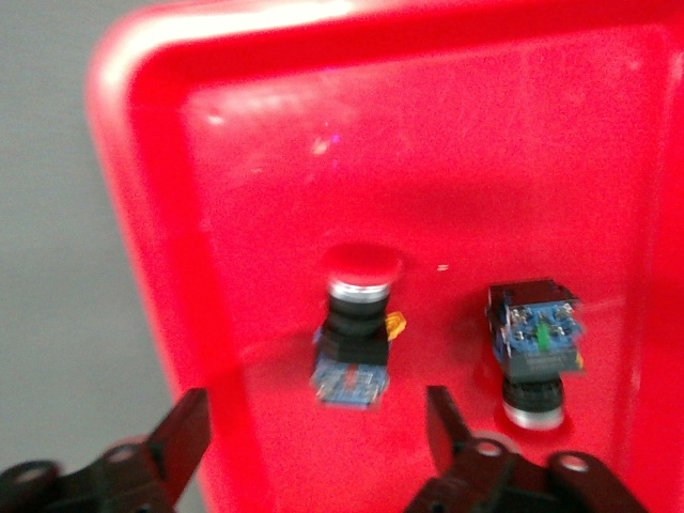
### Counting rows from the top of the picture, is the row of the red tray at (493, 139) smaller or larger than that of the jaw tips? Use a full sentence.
The row number is smaller for the red tray at (493, 139).

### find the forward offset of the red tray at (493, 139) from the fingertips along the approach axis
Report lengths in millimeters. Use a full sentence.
For the fingertips to be even with the red tray at (493, 139), the arm must advance 33 millimeters.

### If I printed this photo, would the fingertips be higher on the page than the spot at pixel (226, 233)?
No.

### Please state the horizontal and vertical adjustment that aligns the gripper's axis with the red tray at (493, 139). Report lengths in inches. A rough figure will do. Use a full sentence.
In the tool frame, pointing the fingers straight at the red tray at (493, 139) calls for a shift of 3 inches right and 5 inches up.

